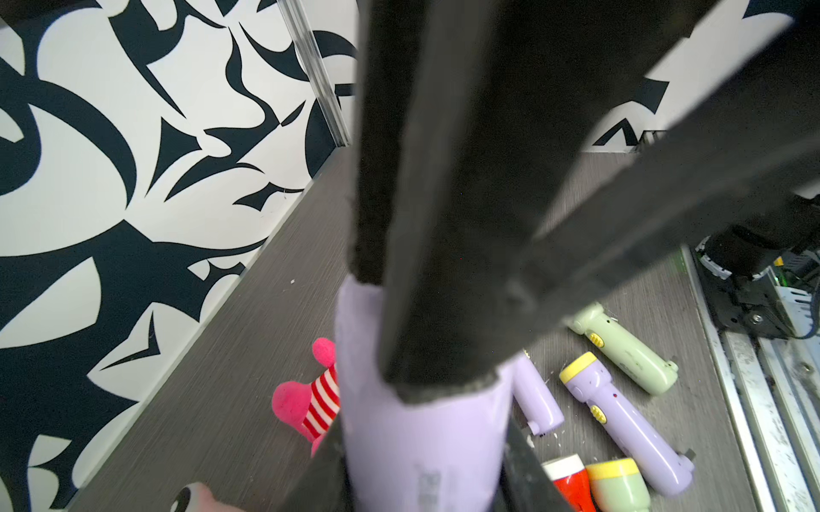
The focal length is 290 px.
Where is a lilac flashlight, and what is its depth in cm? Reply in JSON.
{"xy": [667, 468], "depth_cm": 25.6}
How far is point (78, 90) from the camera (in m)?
0.343
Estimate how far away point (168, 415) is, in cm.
40.0
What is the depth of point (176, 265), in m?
0.454
